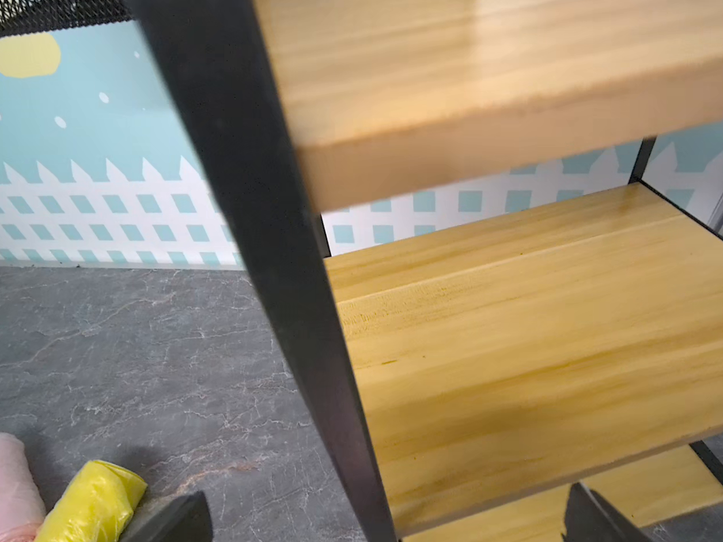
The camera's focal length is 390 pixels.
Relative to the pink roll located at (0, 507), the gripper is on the right.
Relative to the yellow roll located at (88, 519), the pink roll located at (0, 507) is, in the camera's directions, 0.089m to the left, 0.003m up and 0.013m forward.
